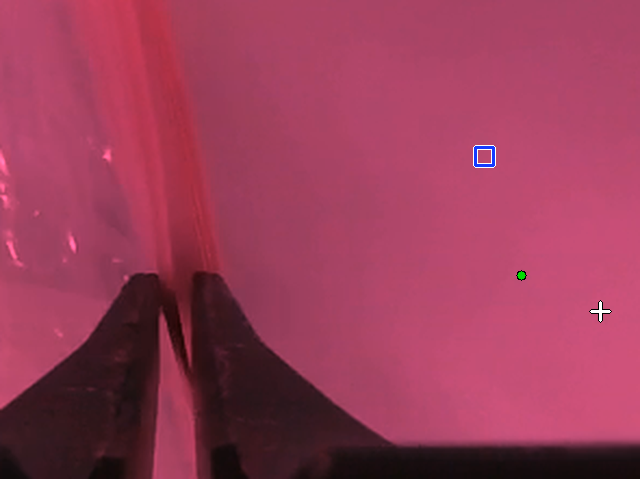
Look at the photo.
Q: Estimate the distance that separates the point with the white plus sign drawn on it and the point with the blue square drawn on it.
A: 3 centimeters
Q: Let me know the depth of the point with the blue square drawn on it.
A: 14 centimeters
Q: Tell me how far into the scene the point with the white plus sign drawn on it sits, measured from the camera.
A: 15 centimeters
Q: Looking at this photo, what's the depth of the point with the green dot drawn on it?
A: 15 centimeters
